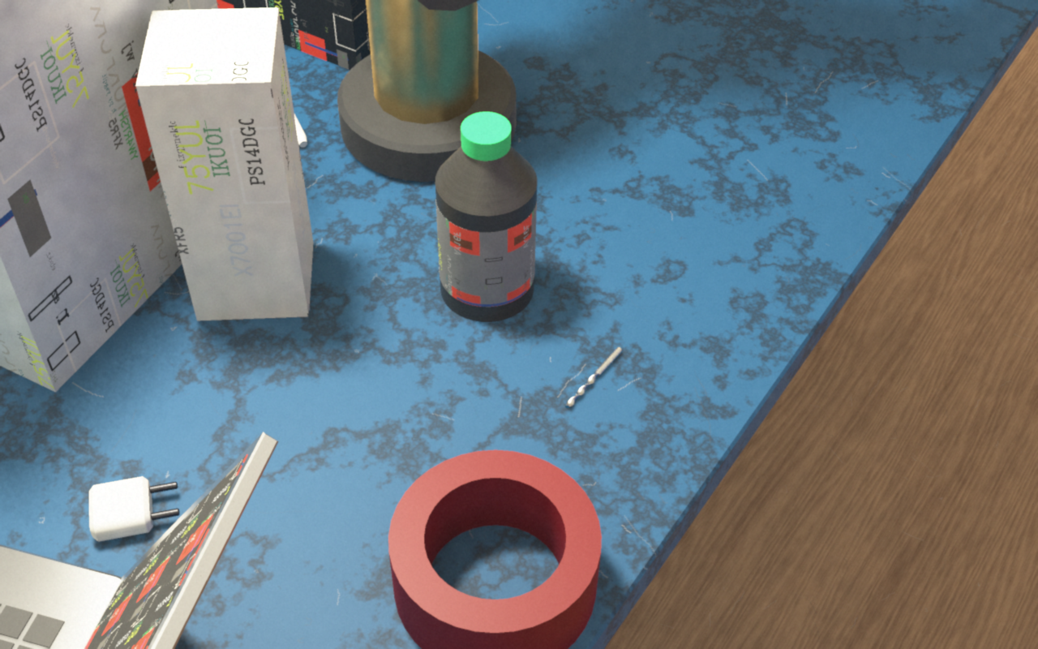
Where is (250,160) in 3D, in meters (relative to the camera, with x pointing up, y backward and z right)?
(0.096, -0.751, -0.157)

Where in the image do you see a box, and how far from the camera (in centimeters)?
(229, 160), 75.0 centimeters

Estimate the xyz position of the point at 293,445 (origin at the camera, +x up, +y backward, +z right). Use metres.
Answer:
(-0.074, -0.785, -0.137)

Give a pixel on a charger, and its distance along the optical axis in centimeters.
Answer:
(125, 508), 73.5 centimeters

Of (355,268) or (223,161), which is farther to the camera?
(355,268)

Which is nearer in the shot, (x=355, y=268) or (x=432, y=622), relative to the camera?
(x=432, y=622)

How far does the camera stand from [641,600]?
146.2 centimetres

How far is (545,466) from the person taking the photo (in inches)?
28.27

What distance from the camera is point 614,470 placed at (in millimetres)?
775

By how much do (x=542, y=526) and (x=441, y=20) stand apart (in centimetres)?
35.7

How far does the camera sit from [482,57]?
98.9 cm

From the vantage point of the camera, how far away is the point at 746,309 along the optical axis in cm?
86.5

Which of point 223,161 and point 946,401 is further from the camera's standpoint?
point 946,401

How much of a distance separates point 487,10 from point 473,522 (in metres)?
0.515

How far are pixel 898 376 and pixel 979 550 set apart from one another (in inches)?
10.50

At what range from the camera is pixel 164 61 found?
720 mm

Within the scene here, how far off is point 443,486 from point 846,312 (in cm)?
116.5

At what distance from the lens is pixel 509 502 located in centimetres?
73.0

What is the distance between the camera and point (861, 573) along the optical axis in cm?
148.9
